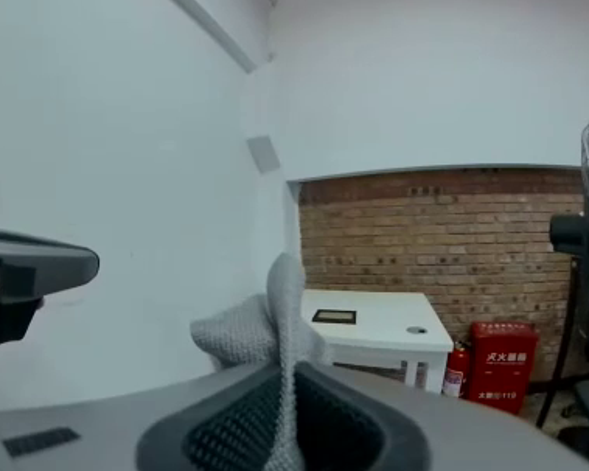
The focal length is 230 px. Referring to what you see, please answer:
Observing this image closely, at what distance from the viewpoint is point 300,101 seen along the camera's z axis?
1.393 m

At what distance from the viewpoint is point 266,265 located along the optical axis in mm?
1381

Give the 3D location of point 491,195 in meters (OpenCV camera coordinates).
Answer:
(1.145, -0.246, 1.129)

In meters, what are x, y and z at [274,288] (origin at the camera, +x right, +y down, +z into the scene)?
(-0.011, 0.028, 0.123)

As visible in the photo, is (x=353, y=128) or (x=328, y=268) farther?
(x=328, y=268)

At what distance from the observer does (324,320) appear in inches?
30.82

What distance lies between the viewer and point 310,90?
4.496 feet

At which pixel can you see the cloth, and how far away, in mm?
[268, 333], 112 mm

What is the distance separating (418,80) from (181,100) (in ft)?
4.150

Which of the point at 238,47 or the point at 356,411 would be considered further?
the point at 238,47

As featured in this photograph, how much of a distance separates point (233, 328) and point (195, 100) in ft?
3.541

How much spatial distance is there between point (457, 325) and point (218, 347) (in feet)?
5.052

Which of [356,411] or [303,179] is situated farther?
[303,179]

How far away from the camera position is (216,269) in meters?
0.979

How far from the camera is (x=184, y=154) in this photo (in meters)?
0.836

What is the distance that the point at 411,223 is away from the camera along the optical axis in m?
1.305

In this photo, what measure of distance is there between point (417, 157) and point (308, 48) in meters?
1.048

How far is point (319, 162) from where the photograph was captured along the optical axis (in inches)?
53.33
